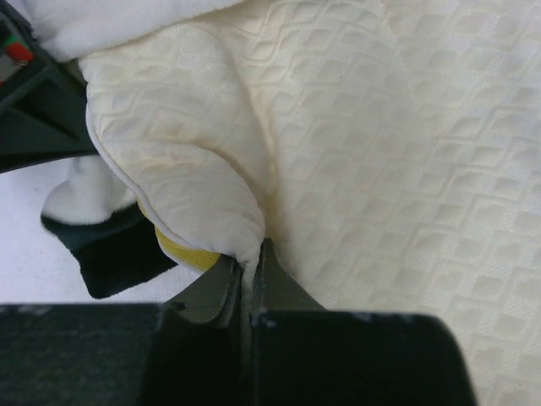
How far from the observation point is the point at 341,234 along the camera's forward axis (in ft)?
0.554

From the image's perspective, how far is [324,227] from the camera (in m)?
0.170

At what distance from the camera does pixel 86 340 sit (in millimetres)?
31

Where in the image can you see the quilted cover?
(380, 169)

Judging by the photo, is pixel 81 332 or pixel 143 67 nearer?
pixel 81 332

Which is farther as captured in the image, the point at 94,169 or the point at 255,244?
the point at 94,169

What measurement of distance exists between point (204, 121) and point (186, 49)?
0.040 metres

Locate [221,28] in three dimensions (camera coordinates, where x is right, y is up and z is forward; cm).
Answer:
(-2.5, 9.4, 17.7)

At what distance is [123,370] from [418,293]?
0.164 m

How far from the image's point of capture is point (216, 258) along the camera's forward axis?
126 millimetres

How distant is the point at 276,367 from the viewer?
0.030m

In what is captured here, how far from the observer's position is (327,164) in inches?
6.77

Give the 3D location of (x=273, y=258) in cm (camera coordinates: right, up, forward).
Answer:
(0.2, -1.9, 11.6)

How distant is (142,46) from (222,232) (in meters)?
0.109

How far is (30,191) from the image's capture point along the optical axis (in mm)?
270

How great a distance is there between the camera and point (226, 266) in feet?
0.346

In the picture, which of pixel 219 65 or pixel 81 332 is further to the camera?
pixel 219 65

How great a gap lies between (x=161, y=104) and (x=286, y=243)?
92 mm
